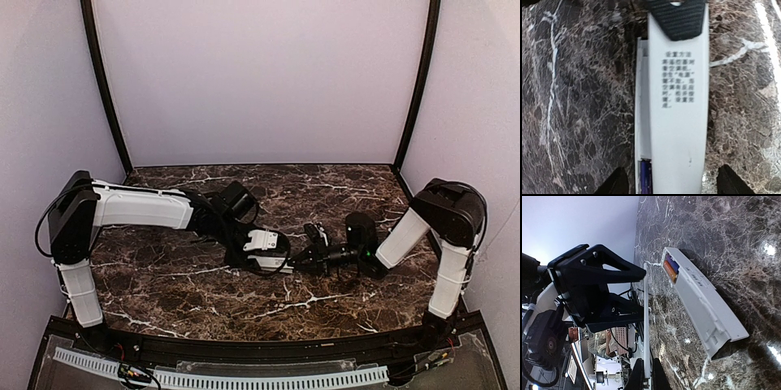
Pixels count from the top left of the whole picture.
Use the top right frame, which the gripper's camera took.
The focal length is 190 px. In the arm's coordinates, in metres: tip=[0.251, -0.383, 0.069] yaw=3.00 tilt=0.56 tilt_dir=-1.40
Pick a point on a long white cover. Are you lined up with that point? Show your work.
Long white cover: pixel (678, 108)
Spot straight below the gripper: (673, 175)
Error right in the image: about 0.005 m
Error up in the image: about 0.038 m
Image right, in the arm's axes = (cos(yaw), sin(yaw)) = (cos(3.00), sin(3.00)) = (-0.990, 0.141)
Image up, in the arm's axes = (-sin(yaw), cos(yaw)) = (-0.141, -0.990)
Move = error right * image right + error up * image up = 0.005 * (-0.990, 0.141) + 0.038 * (-0.141, -0.990) = (-0.010, -0.037) m
New position = tip + move = (0.251, -0.383) + (-0.010, -0.037) = (0.241, -0.420) m
Length of the move = sqrt((-0.010)^2 + (-0.037)^2) = 0.038 m
Lined up (within 0.02 m)? 0.038 >= 0.02, so no
